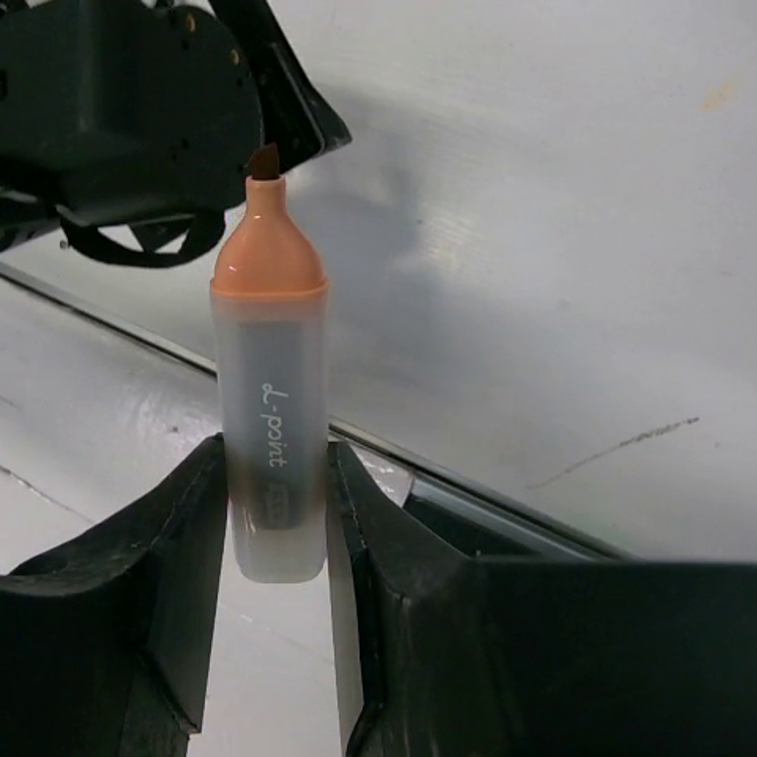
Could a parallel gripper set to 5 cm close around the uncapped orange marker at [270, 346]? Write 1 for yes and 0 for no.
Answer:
1
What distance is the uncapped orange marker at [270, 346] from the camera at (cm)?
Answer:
I'd say 12.0 cm.
